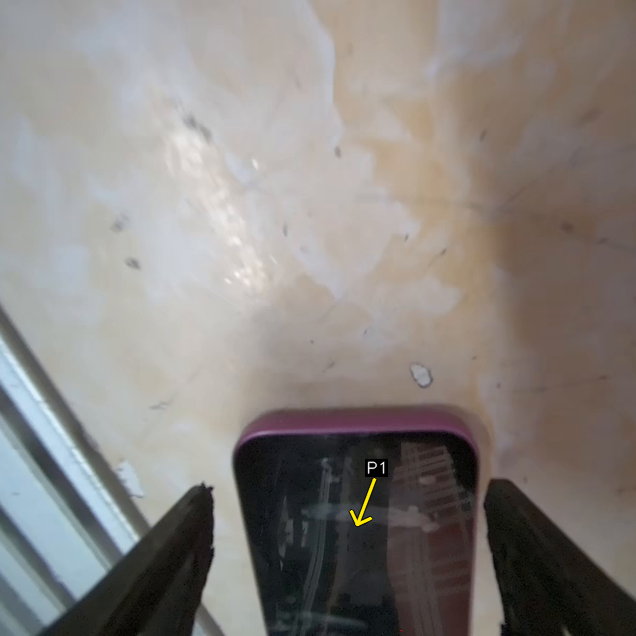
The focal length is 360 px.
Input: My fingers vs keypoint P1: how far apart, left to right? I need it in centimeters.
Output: Right 0.4 cm.
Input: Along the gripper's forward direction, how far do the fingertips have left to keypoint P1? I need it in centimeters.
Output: About 0.7 cm.
